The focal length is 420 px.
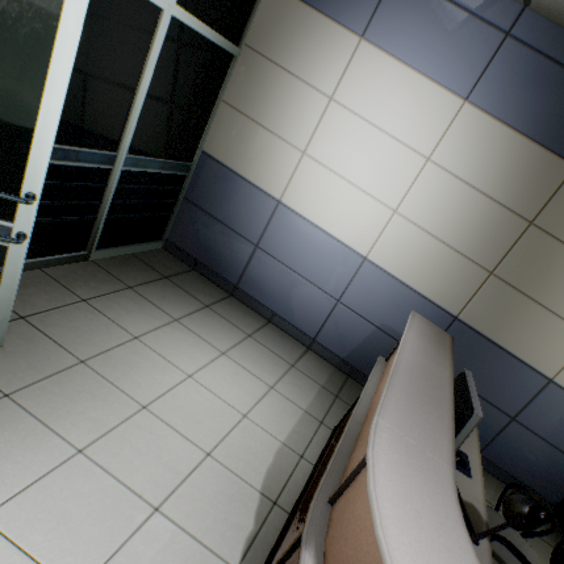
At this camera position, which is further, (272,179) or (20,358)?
(272,179)

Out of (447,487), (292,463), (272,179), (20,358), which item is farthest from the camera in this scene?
(272,179)

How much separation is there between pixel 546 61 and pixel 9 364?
13.7ft

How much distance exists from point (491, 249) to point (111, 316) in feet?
10.3

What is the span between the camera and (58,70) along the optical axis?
78.5 inches

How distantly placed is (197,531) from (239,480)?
0.44 metres

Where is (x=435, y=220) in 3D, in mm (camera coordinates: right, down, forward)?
(1360, -524, 3676)

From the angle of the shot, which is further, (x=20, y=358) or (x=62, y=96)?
(x=20, y=358)

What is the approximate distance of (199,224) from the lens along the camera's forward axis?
179 inches

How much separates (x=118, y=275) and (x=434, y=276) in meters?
2.81

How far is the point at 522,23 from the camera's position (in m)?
3.23

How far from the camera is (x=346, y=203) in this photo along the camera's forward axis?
12.9 ft

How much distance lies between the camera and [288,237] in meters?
4.21

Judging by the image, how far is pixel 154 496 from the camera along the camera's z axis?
2125 millimetres

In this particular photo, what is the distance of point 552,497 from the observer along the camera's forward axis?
12.0 feet

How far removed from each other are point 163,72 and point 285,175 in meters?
1.27

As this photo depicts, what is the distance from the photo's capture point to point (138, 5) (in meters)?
2.97

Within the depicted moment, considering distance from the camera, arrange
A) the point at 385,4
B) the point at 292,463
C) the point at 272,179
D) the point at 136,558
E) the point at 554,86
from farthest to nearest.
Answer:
the point at 272,179 > the point at 385,4 > the point at 554,86 > the point at 292,463 > the point at 136,558

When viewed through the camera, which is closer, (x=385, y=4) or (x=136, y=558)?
(x=136, y=558)

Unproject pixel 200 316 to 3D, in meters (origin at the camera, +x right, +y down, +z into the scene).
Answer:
(-0.73, 0.33, 3.90)

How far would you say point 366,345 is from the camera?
411 cm

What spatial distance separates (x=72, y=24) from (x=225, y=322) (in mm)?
2538

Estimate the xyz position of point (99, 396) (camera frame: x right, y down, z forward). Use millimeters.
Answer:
(-1085, 700, 2554)
